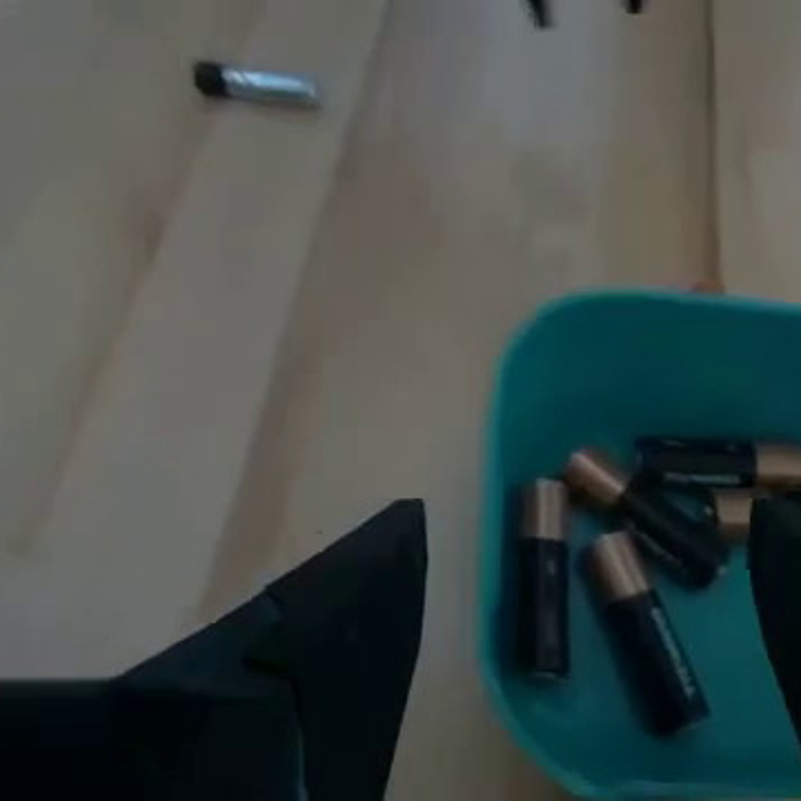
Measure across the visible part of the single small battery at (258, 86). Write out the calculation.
True span ≈ 4.3 cm
Edges: (195, 77), (318, 96)
Span in the image = √((318 - 195)² + (96 - 77)²) = 124 px
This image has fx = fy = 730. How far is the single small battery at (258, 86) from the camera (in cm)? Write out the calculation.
Distance from the camera = focal length · true span / span in the image = 730 · 4.3 / 124 = 25.3 cm
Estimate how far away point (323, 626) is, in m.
0.068
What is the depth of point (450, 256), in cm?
24.0
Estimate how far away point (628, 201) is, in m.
0.260
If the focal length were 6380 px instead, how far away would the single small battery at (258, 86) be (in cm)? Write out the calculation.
Distance from the camera = focal length · true span / span in the image = 6380 · 4.3 / 124 = 221.2 cm
